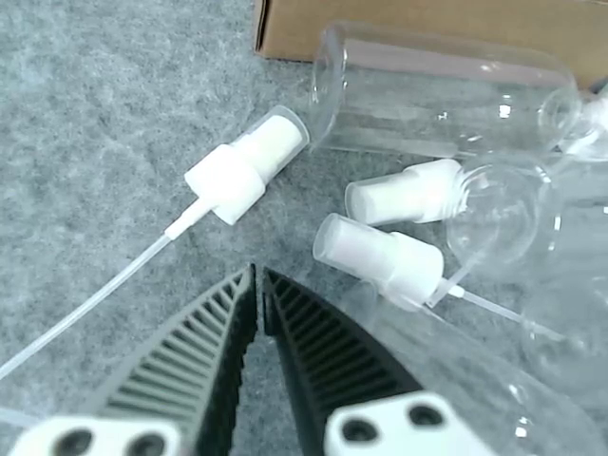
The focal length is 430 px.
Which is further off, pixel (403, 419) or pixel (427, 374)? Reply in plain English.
Pixel (427, 374), I'd say.
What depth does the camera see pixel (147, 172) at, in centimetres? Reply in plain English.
Approximately 16.1 centimeters.
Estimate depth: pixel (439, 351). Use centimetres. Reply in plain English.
Approximately 16.4 centimeters.
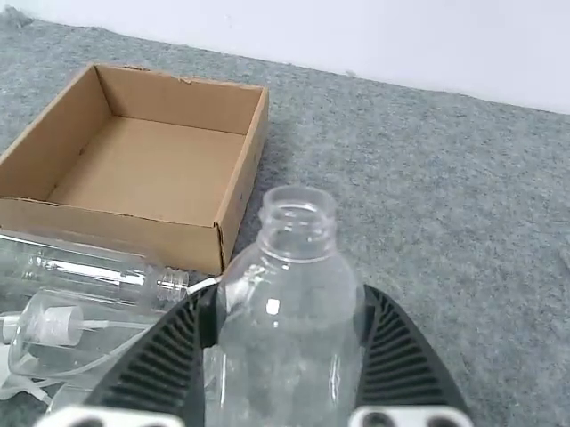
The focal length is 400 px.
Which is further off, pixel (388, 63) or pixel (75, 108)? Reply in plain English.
Pixel (388, 63), I'd say.
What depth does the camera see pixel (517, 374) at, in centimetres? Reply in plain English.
Approximately 24.4 centimeters.
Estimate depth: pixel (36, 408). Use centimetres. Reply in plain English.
Approximately 21.2 centimeters.
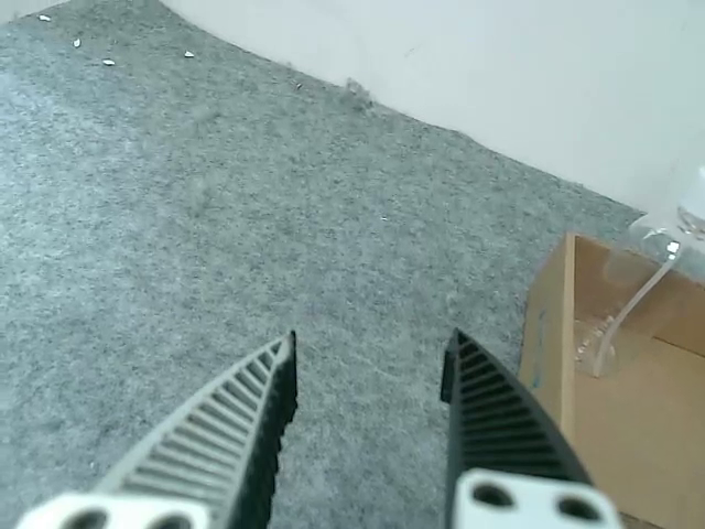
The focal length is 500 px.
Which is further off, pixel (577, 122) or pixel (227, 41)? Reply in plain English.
Pixel (227, 41), I'd say.
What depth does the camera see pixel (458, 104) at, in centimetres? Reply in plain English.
Approximately 41.8 centimeters.
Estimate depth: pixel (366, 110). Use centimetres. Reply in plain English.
Approximately 43.1 centimeters.
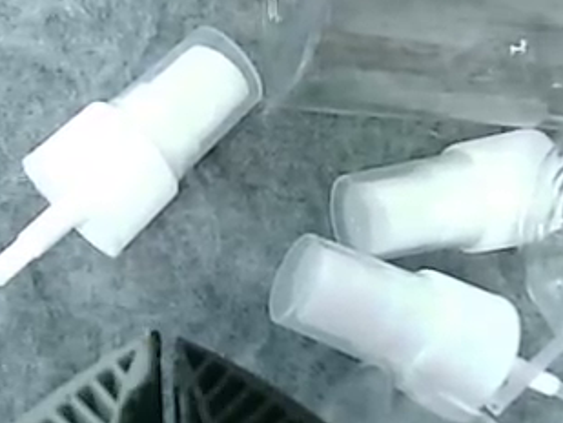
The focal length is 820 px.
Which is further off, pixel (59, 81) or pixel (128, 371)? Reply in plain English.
Pixel (59, 81), I'd say.
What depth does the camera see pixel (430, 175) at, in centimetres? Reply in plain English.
Approximately 16.6 centimeters.
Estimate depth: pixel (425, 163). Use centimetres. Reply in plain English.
Approximately 17.1 centimeters.
